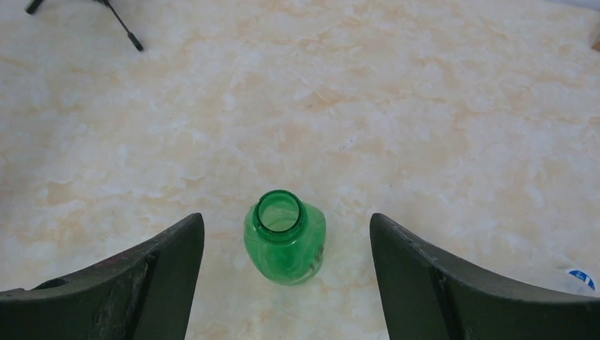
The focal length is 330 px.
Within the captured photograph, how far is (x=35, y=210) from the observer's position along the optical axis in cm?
34.5

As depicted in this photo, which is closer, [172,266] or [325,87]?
[172,266]

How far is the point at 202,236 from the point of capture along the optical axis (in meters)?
0.148

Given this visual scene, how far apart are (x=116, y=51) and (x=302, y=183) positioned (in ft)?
1.012

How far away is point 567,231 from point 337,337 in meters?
0.252

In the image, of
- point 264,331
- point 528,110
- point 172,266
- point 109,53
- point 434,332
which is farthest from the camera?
point 109,53

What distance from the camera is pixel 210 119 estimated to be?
15.15 inches

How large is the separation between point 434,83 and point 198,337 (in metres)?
0.377

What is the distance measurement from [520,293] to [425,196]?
11.39 inches

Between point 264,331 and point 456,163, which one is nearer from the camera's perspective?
point 264,331

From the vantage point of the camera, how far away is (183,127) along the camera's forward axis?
1.251ft

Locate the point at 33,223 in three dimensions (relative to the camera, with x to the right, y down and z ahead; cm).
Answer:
(-28.3, 5.7, 34.0)

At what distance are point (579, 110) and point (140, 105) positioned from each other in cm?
51.7

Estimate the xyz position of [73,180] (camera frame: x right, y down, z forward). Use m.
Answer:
(-0.253, 0.011, 0.358)

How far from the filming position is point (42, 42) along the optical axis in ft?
1.440

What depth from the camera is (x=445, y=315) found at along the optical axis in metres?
0.077

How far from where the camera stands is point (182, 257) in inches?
4.53

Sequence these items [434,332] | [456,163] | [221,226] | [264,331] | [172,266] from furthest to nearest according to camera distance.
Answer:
1. [456,163]
2. [221,226]
3. [264,331]
4. [172,266]
5. [434,332]

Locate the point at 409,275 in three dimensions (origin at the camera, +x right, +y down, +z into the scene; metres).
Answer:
(0.033, 0.032, 0.099)

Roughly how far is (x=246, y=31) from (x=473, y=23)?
11.86 inches

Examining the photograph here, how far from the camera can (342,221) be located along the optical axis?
1.095 feet

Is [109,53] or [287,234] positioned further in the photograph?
[109,53]

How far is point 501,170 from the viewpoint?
1.155 ft
